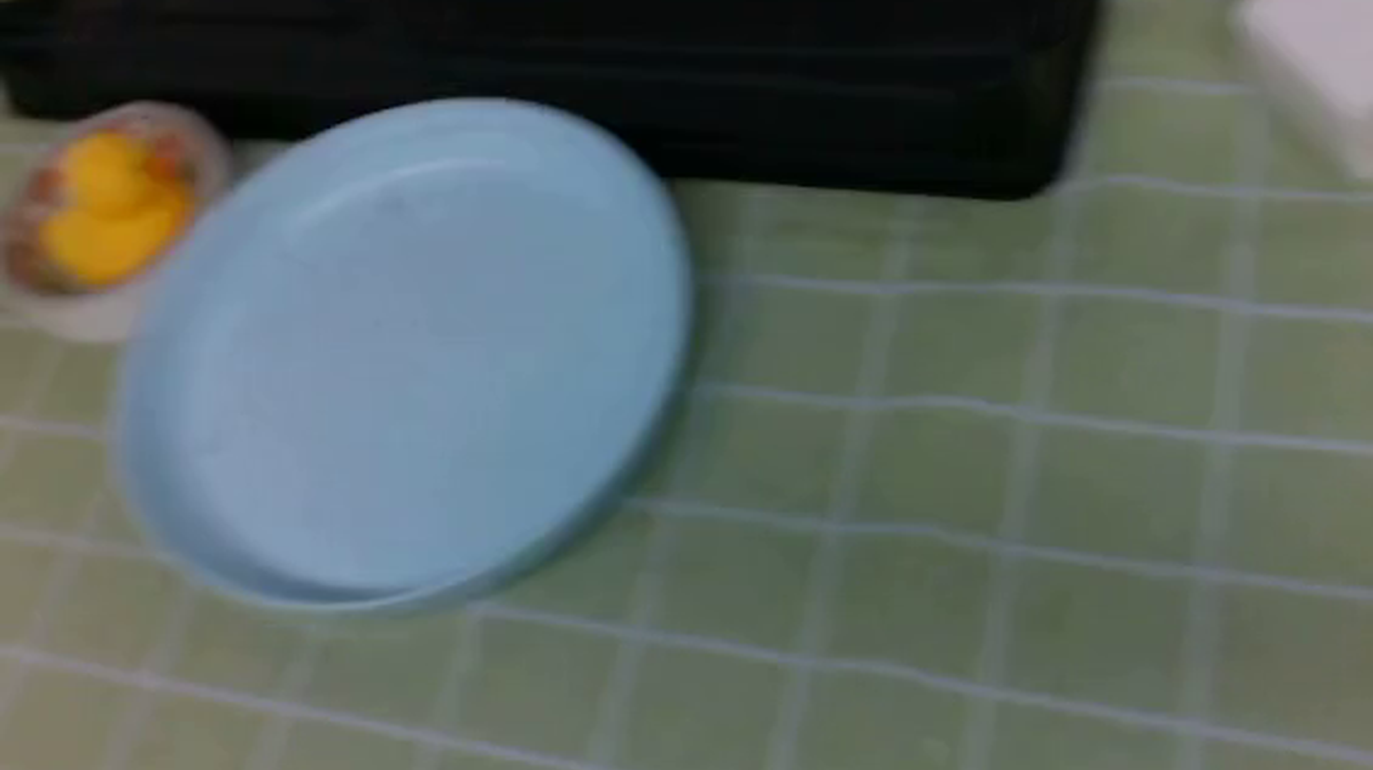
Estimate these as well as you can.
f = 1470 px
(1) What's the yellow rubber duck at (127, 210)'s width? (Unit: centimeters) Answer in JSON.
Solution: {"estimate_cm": 4.8}
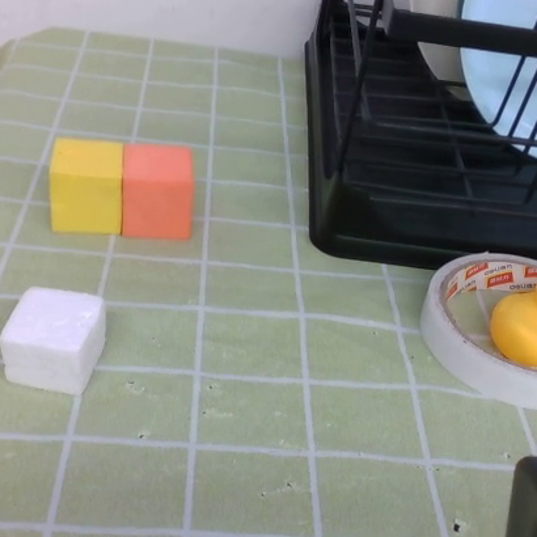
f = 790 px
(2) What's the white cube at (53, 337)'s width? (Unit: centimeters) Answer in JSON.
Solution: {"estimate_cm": 4.2}
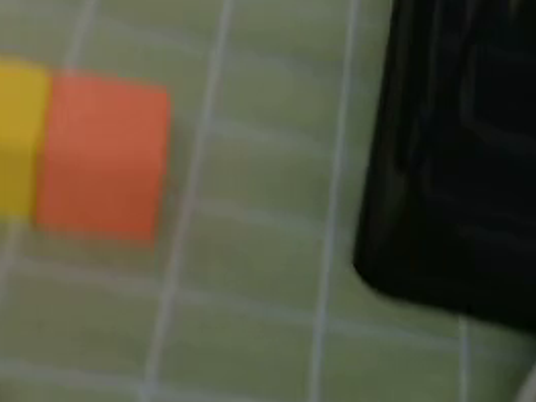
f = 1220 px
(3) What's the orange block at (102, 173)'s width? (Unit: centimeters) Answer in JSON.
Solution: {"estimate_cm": 3.4}
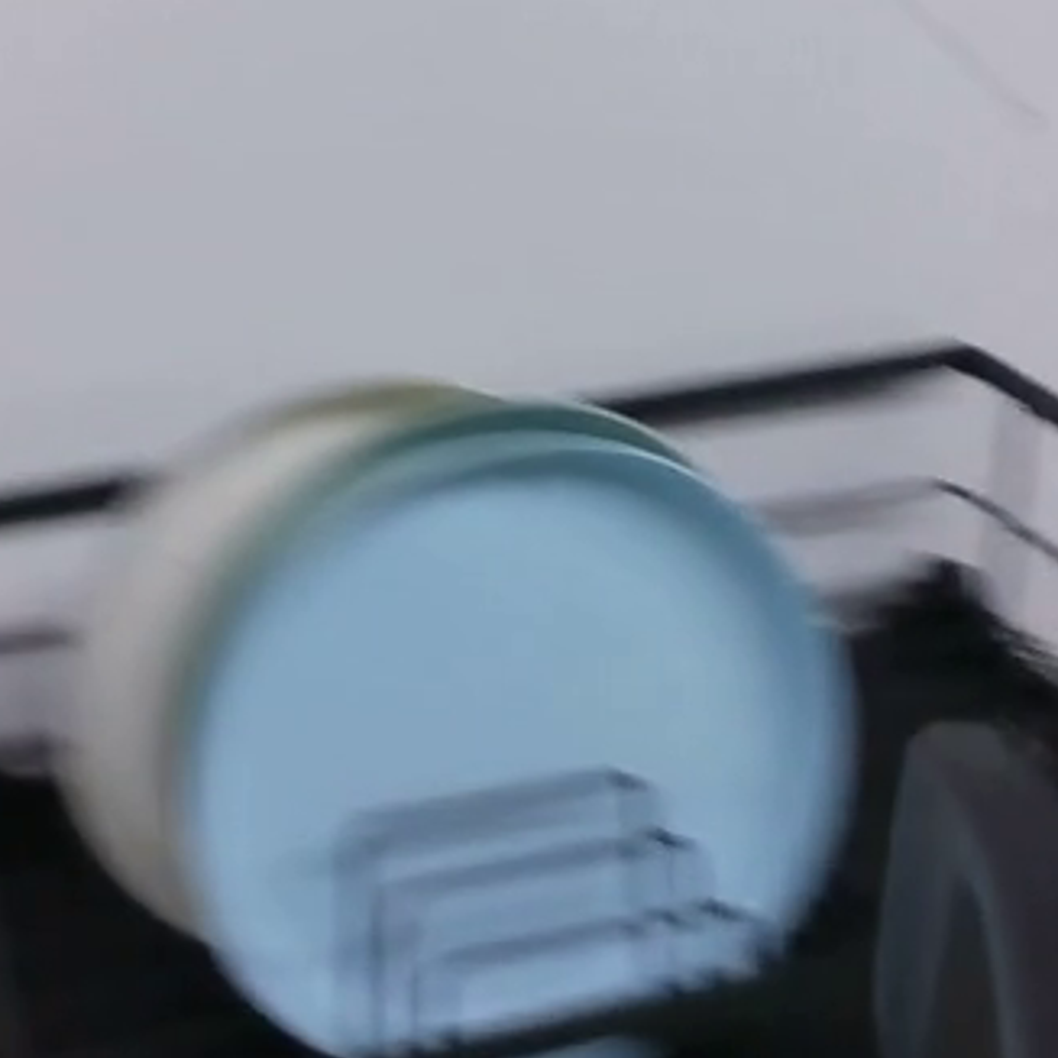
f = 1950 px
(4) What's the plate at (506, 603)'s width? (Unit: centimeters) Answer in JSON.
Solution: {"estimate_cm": 19.6}
